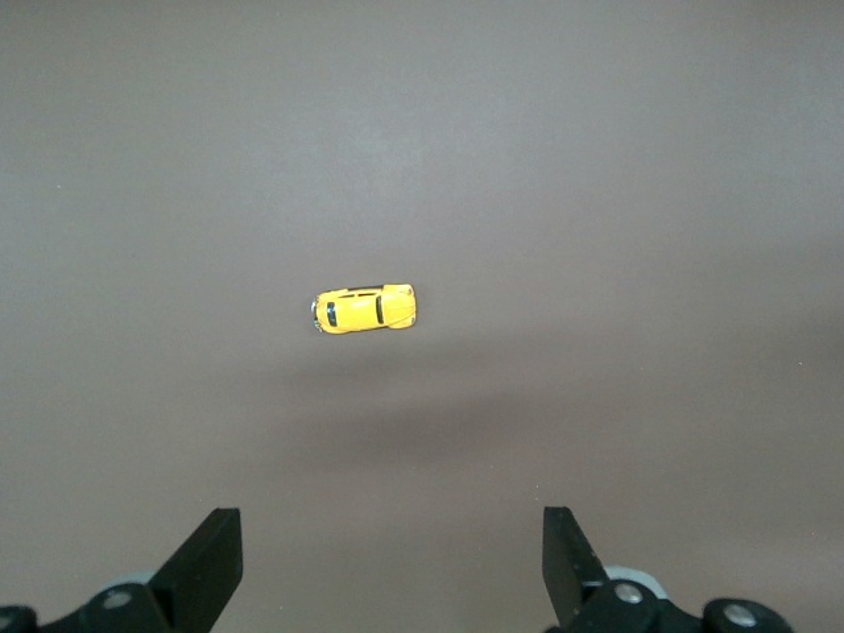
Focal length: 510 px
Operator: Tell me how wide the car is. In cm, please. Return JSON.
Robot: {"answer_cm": 4.6}
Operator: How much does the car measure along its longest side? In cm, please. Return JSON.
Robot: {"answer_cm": 10.9}
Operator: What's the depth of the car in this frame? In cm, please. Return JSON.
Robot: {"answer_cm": 53.3}
